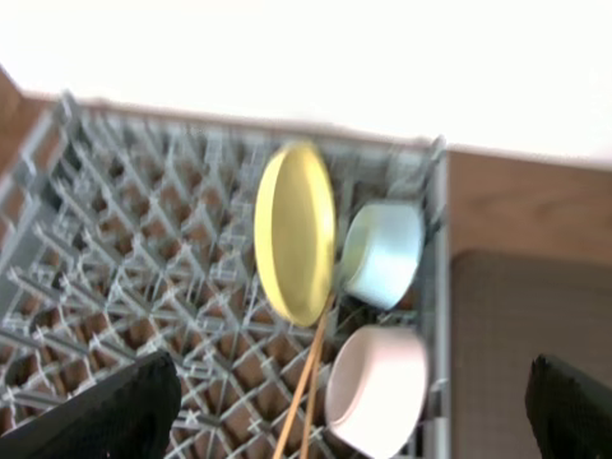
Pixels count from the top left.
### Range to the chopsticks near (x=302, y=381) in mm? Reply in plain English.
Depth: 438 mm.

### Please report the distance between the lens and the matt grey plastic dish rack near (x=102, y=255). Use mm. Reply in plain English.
About 531 mm from the camera.

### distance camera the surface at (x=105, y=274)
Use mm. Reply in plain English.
Roughly 525 mm from the viewpoint.

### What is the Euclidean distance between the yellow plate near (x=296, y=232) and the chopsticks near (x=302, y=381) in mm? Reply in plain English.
Estimated: 157 mm.

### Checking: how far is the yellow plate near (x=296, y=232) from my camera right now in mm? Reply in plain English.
Roughly 437 mm from the viewpoint.

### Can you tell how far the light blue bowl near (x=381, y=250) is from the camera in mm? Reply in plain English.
The light blue bowl near (x=381, y=250) sits about 396 mm away.

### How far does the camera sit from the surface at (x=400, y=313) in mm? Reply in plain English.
Roughly 475 mm from the viewpoint.

